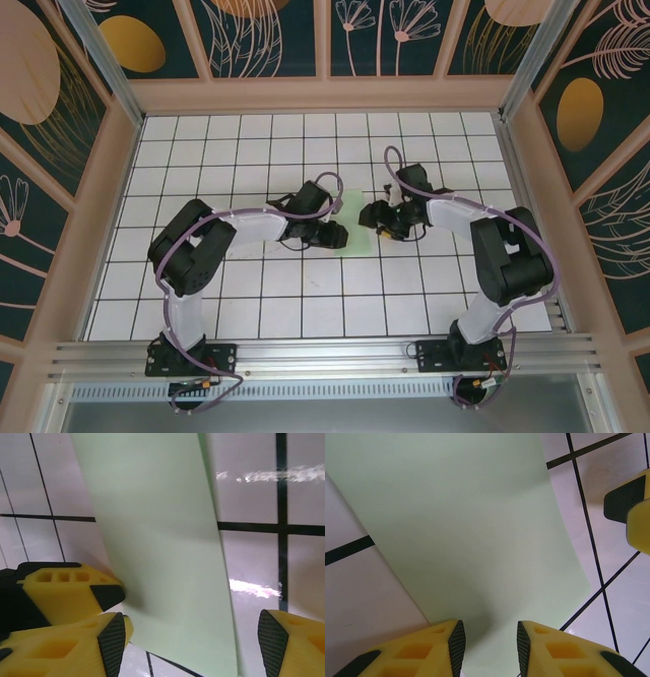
Would moving the gripper 82mm in its pointing direction leave it still before the paper @ (157, 509)?
A) Yes
B) No
B)
Is the paper @ (157, 509) right of the gripper or left of it?
A) right
B) left
B)
Based on the wrist camera, what up or down move of the end effector aligns it with the paper @ (157, 509)?
A) down by 27mm
B) up by 27mm
B)
